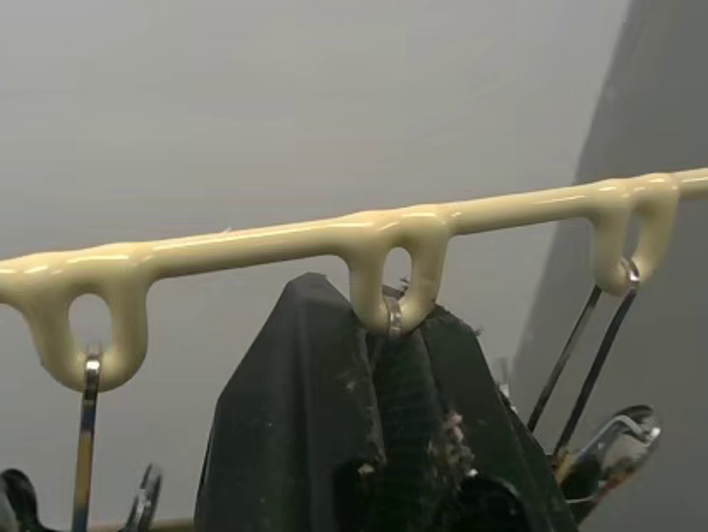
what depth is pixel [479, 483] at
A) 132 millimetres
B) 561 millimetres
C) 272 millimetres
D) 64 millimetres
D) 64 millimetres
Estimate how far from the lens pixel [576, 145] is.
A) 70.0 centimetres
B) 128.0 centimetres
A) 70.0 centimetres
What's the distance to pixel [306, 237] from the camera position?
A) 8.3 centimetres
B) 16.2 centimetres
A) 8.3 centimetres
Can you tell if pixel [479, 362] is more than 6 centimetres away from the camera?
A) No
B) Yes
B) Yes
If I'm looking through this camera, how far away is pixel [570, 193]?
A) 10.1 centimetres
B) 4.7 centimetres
A) 10.1 centimetres
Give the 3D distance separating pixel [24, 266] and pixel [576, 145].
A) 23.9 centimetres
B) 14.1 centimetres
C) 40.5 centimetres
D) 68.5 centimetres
D) 68.5 centimetres
